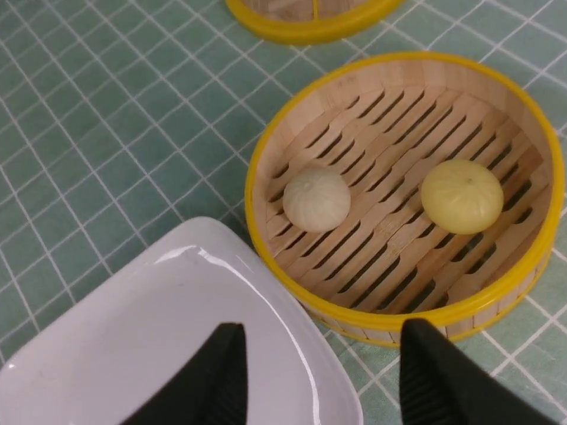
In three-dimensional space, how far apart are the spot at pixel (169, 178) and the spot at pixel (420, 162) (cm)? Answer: 25 cm
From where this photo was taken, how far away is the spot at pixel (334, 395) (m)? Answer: 0.37 m
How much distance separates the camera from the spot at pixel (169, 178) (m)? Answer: 0.53 m
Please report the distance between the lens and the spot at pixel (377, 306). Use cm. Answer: 38 cm
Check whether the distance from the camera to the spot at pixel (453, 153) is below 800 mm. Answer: yes
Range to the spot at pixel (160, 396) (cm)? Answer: 9 cm
